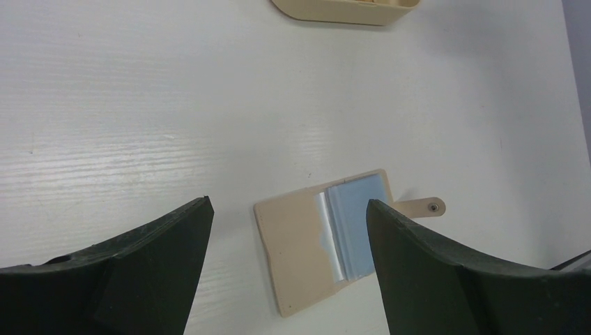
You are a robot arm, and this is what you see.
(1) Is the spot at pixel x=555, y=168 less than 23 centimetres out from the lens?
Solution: No.
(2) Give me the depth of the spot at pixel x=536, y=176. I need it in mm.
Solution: 501 millimetres.
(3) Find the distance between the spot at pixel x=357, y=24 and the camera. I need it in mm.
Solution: 348 millimetres.
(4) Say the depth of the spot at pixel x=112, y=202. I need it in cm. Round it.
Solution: 22 centimetres.
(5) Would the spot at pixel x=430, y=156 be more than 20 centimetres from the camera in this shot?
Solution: Yes.
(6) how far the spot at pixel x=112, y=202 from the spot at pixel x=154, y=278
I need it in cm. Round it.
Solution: 16 centimetres.
